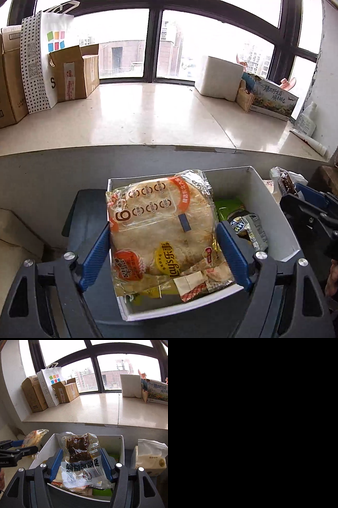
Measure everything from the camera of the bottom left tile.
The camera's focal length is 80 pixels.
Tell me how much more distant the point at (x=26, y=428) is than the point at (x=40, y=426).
Around 7.4 inches deeper.
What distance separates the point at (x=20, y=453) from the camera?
Roughly 4.1 inches.
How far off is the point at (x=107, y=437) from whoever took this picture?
Around 10.4 inches.
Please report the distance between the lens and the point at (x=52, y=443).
Estimated at 13.0 inches.
